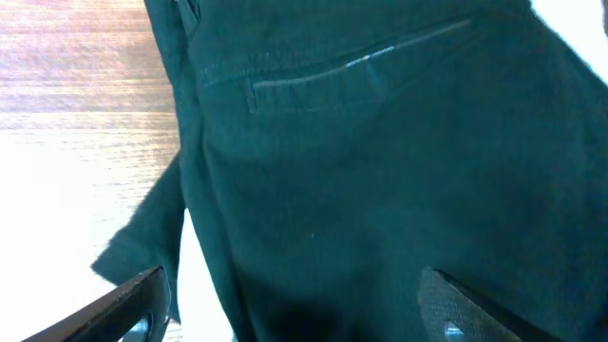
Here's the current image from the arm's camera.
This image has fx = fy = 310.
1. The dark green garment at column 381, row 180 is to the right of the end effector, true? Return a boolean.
True
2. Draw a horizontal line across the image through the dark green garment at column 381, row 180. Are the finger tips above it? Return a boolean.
False
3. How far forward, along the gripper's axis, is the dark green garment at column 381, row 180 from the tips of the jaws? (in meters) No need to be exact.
0.09 m
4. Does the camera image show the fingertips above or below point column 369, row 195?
Below
